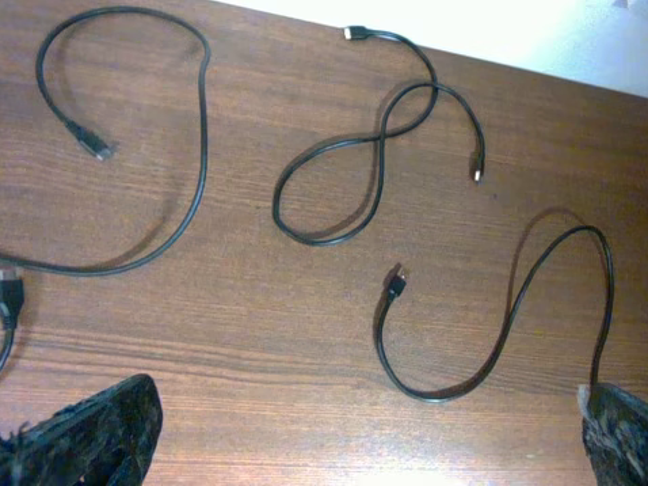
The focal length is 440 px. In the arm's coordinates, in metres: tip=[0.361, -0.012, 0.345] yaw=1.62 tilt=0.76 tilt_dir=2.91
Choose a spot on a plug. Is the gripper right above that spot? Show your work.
Plug: pixel (7, 287)
Spot straight below the gripper: (283, 381)
Offset right in the image: about -0.241 m
Offset up in the image: about 0.076 m
Image right, in the arm's axes = (cos(yaw), sin(yaw)) = (cos(1.62), sin(1.62)) = (-0.049, 0.999)
Image up, in the arm's axes = (-sin(yaw), cos(yaw)) = (-0.999, -0.049)
Move = offset right * image right + offset up * image up = -0.241 * (-0.049, 0.999) + 0.076 * (-0.999, -0.049) = (-0.064, -0.244) m
New position = tip + move = (0.361, -0.012) + (-0.064, -0.244) = (0.297, -0.256) m
Distance to move = sqrt((-0.064)^2 + (-0.244)^2) = 0.252 m
Lined up (within 0.02 m)? 0.252 >= 0.02, so no
